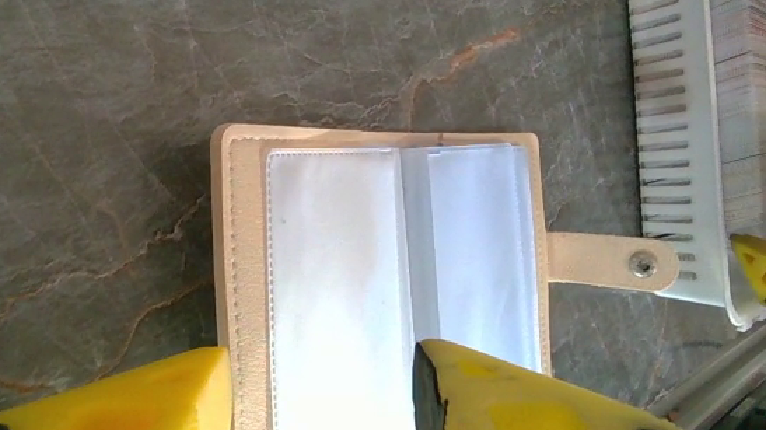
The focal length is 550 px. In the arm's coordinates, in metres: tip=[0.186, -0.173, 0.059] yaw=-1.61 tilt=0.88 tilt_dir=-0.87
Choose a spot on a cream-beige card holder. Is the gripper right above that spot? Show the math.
Cream-beige card holder: pixel (366, 243)
Spot straight below the gripper: (182, 328)
Offset right in the picture ≈ 0.050 m
Offset up in the picture ≈ 0.019 m
Picture right, in the arm's axes = (cos(yaw), sin(yaw)) = (cos(-1.61), sin(-1.61)) = (-0.039, -0.999)
Picture up, in the arm's axes = (-sin(yaw), cos(yaw)) = (0.999, -0.039)
Move = offset right × picture right + offset up × picture up = 0.050 × (-0.039, -0.999) + 0.019 × (0.999, -0.039) = (0.017, -0.051) m
Target = tip + move = (0.186, -0.173) + (0.017, -0.051) = (0.203, -0.224) m
Distance to move = √(0.017² + (-0.051)²) = 0.054 m
Lined up (within 0.02 m)? 0.054 ≥ 0.02, so no
